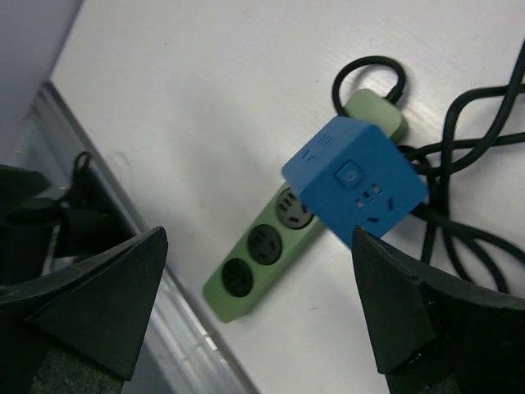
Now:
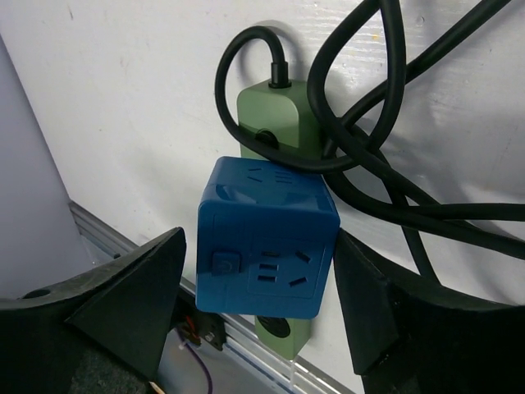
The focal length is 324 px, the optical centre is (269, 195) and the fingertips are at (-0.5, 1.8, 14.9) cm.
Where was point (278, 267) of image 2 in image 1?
[372, 201]
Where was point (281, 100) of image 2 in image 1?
[392, 110]
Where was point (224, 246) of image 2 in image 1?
[357, 162]
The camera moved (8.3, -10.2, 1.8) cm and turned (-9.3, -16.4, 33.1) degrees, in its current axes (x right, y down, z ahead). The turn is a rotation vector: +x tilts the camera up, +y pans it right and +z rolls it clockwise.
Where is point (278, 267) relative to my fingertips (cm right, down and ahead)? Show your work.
Match in image 1: (372, 201)
Lens distortion: small
Corrected for the turn = (372, 201) rotated by (9.3, 16.4, -33.1) degrees = (454, 51)
Shift in y = 51 - 267 = -216 px
Pixels from centre = 51 - 195 = -144 px
Depth = (focal length * move down - pixels from centre * move ahead) / shift = (324 * (-10.2) - (-144) * 1.8) / (-216) = (-3304.8 - (-259.2)) / (-216) = -3045.6 / (-216) = 14.1 cm
Right of the camera = (x - centre x) * depth / focal length = (278 - 269) * 14.1 / 324 = 0.4 cm
Down from the camera = (y - centre y) * depth / focal length = (267 - 195) * 14.1 / 324 = 3.1 cm
Offset = (right, down, depth) - fingertips = (0.4, 3.1, 14.1) - (-0.5, 1.8, 14.9) = (0.9, 1.3, -0.8) cm
Is that point where the fingertips would close? yes
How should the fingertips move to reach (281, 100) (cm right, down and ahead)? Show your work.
Match in image 1: (392, 110)
Lens distortion: small
Corrected for the turn = (392, 110) rotated by (9.3, 16.4, -33.1) degrees = (420, -61)
Shift in y = -61 - 100 = -161 px
Pixels from centre = -61 - 195 = -256 px
Depth = (focal length * move down - pixels from centre * move ahead) / shift = (324 * (-10.2) - (-256) * 1.8) / (-161) = (-3304.8 - (-460.8)) / (-161) = -2844 / (-161) = 17.7 cm
Right of the camera = (x - centre x) * depth / focal length = (281 - 269) * 17.7 / 324 = 0.7 cm
Down from the camera = (y - centre y) * depth / focal length = (100 - 195) * 17.7 / 324 = -5.2 cm
Offset = (right, down, depth) - fingertips = (0.7, -5.2, 17.7) - (-0.5, 1.8, 14.9) = (1.2, -7.0, 2.8) cm
Is that point where the fingertips would close? no
